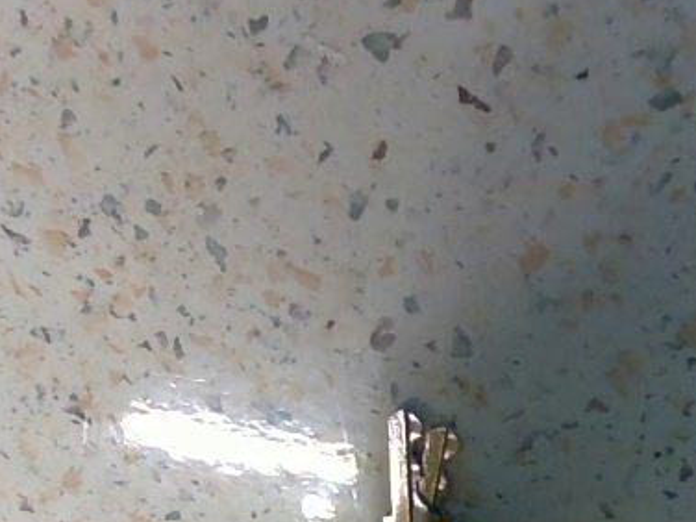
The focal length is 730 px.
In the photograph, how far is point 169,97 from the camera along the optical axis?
0.301 feet

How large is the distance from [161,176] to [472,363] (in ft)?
0.148

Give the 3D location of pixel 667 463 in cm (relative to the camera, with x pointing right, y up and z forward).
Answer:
(3.9, -2.5, 8.3)

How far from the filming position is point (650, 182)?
78 mm

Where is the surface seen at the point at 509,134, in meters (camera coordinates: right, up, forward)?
(0.018, 0.014, 0.081)

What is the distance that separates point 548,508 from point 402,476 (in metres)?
0.019

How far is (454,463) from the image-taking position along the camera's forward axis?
0.090m

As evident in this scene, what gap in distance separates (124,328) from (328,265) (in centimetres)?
3.0

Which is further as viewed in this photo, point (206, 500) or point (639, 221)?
point (206, 500)

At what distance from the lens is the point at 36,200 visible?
100mm

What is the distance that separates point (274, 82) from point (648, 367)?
0.055 meters

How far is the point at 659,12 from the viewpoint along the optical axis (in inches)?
2.93

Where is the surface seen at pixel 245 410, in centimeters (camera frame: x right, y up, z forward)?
(-1.3, -2.0, 9.7)

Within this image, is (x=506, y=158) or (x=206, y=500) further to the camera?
(x=206, y=500)

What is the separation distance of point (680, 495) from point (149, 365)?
0.071 metres

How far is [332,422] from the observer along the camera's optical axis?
9.4 cm

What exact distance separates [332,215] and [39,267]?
42 millimetres

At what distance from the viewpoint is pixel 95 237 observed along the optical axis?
0.098 meters

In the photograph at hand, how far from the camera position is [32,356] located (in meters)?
0.105

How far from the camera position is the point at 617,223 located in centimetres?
7.9
